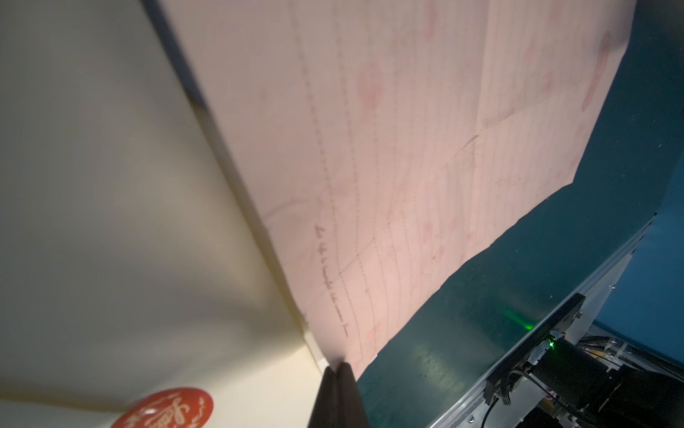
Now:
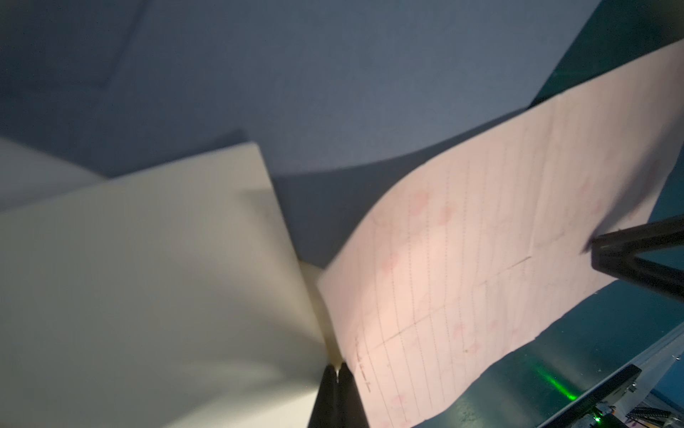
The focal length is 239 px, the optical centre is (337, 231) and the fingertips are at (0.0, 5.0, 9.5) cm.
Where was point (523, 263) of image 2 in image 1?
[472, 143]
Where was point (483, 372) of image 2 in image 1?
[444, 283]
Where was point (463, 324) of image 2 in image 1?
[431, 223]
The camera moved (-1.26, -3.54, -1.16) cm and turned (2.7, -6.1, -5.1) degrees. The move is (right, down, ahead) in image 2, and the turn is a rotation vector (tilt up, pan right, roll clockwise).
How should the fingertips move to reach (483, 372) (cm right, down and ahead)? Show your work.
In image 1: (444, 283)
Lens distortion: small, but non-square pixels can throw off triangulation
Depth ≈ 15.4 cm
Right of the camera ≈ 9.4 cm
Down from the camera ≈ 8.5 cm
From the fingertips = (right, down, depth) - fingertips = (9.4, 8.5, 15.4) - (0.0, 5.0, 9.5) = (9.4, 3.5, 5.9) cm
Between the fingers? no
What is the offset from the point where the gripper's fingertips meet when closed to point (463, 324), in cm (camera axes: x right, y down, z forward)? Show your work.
In image 1: (431, 223)
Lens distortion: small, but non-square pixels can throw off triangulation
Depth ≈ 11.9 cm
Right of the camera ≈ 6.3 cm
Down from the camera ≈ 4.3 cm
From the fingertips = (right, down, depth) - fingertips = (6.3, 4.3, 11.9) - (0.0, 5.0, 9.5) = (6.3, -0.7, 2.4) cm
Between the fingers? no
